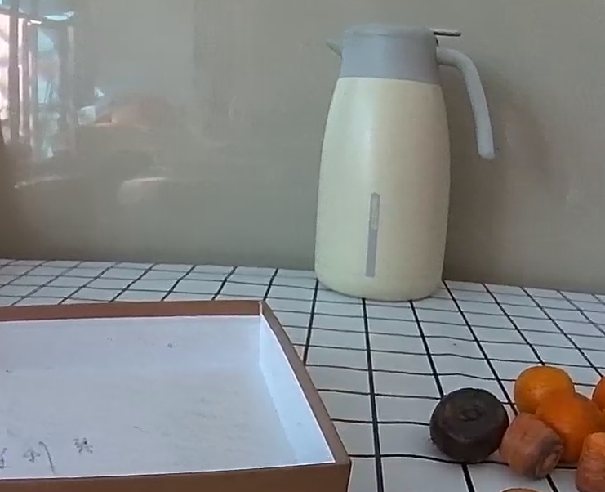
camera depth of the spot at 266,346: 385 mm
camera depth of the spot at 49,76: 710 mm
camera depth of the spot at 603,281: 698 mm
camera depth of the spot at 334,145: 591 mm
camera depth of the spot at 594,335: 532 mm
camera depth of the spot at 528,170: 687 mm
